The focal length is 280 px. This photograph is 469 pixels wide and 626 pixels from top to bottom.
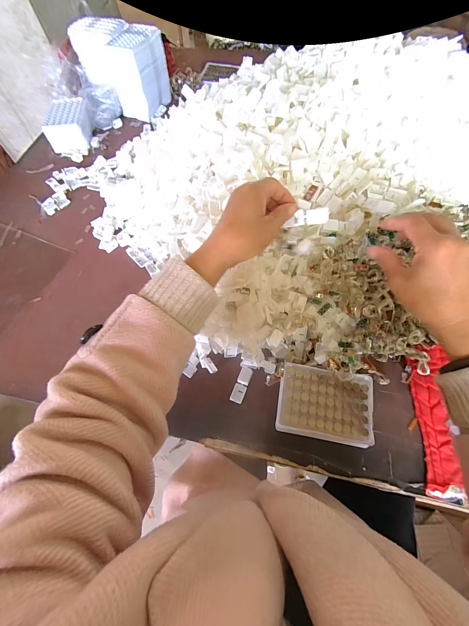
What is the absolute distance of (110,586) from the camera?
0.153 metres

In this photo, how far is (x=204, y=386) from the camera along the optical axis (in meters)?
0.448

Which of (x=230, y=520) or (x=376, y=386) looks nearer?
(x=230, y=520)

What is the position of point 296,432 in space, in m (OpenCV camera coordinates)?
(0.085, 0.163, 0.385)

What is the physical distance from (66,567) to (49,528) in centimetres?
2.5

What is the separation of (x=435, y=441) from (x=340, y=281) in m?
0.261

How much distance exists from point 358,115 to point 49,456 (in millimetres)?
623

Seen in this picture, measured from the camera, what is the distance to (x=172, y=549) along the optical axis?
0.191 metres

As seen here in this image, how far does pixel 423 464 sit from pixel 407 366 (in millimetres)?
136

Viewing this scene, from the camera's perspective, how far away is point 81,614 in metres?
0.138

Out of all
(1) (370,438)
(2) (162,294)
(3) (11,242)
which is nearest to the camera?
(2) (162,294)

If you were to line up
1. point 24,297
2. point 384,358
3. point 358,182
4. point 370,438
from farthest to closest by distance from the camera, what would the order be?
1. point 24,297
2. point 358,182
3. point 384,358
4. point 370,438

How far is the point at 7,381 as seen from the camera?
473mm

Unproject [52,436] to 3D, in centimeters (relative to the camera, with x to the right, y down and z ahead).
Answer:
(-14.7, 10.0, 22.7)

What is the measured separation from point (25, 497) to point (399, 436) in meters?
0.437

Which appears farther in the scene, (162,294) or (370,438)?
(370,438)

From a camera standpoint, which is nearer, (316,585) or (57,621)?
(57,621)

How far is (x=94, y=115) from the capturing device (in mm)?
767

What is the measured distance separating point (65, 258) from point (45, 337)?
0.174 meters

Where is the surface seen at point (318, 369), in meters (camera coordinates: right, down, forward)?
(0.125, 0.084, 0.419)

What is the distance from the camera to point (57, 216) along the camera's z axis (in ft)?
2.121

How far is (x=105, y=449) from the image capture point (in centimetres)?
23.9

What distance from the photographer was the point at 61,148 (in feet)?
2.381
